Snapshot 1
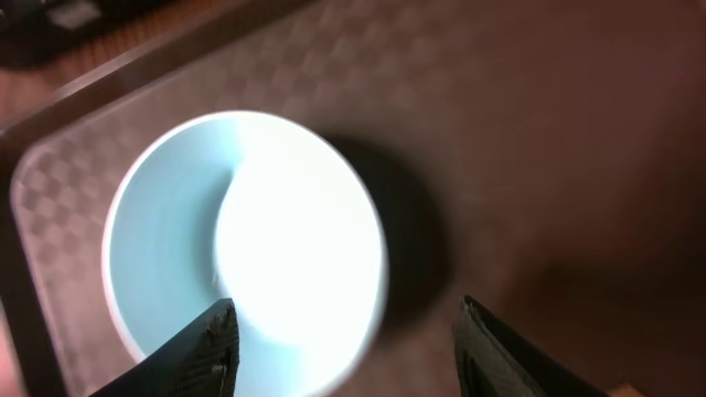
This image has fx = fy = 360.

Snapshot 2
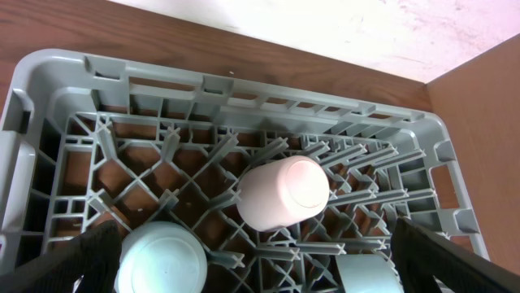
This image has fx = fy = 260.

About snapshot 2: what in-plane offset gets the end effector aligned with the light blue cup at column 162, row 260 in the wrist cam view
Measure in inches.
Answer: left: 2.5, down: 2.8
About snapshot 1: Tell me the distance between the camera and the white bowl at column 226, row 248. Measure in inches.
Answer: 7.2
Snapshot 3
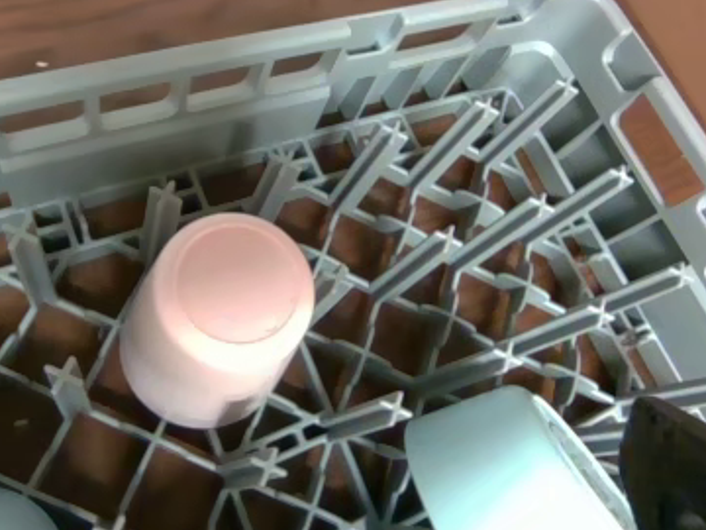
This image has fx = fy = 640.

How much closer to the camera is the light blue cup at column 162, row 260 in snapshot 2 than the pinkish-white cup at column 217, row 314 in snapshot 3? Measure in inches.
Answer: 1.5
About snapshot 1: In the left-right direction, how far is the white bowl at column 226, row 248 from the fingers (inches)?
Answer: left: 2.5
